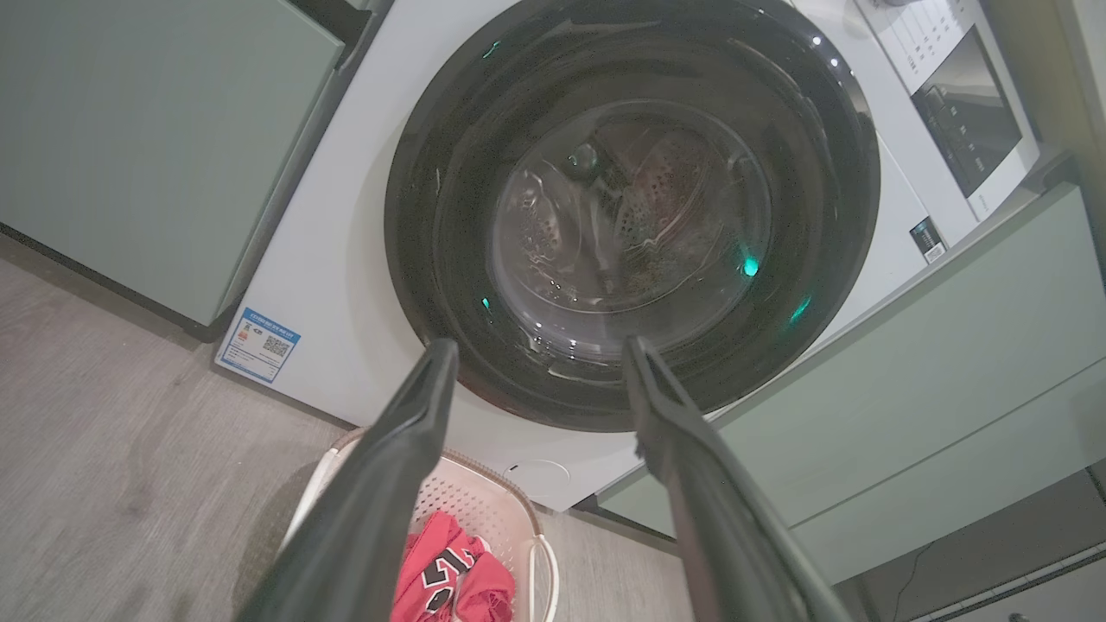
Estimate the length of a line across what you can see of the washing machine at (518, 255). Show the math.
Actual size: about 76.1 cm
Edge pixels: (264, 255), (940, 255)
Size in pixels = 940 - 264 = 676 px
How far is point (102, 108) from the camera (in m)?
0.371
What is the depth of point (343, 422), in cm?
64.6
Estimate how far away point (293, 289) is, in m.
0.491
